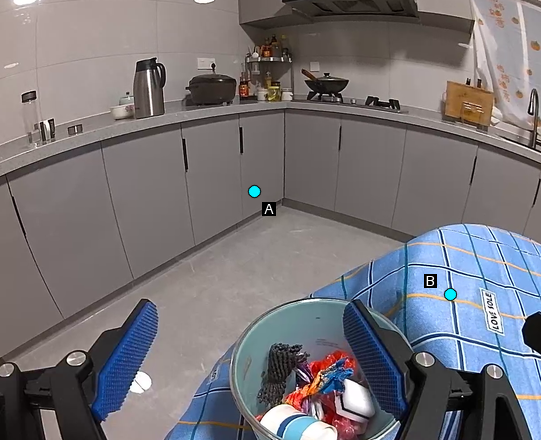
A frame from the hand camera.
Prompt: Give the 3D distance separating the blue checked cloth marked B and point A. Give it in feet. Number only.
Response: 4.8

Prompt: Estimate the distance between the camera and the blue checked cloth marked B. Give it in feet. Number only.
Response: 1.1

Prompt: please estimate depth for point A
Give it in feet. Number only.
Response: 5.7

